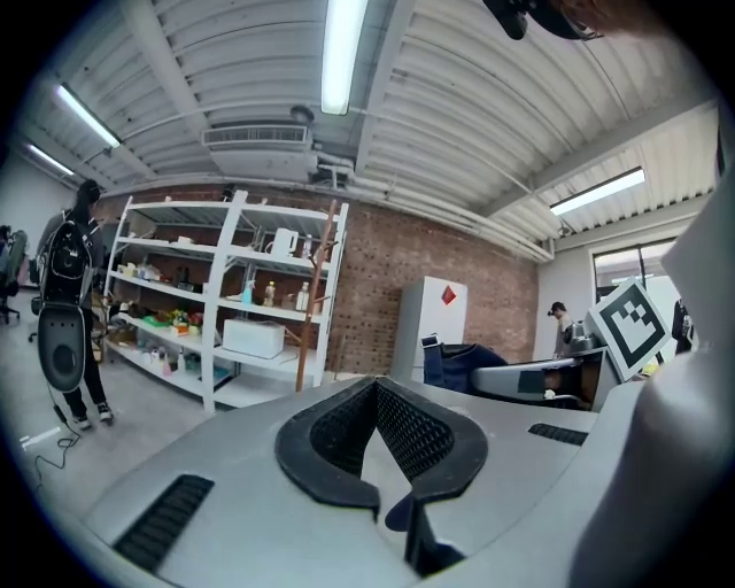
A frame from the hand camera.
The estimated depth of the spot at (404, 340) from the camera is 1.72 m.
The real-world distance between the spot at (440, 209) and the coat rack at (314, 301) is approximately 1.98 m.
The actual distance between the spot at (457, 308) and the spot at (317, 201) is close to 2.03 m.
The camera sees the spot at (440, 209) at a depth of 2.00 m.
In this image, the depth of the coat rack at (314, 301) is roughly 0.85 m.
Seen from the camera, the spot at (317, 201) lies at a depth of 1.99 m.
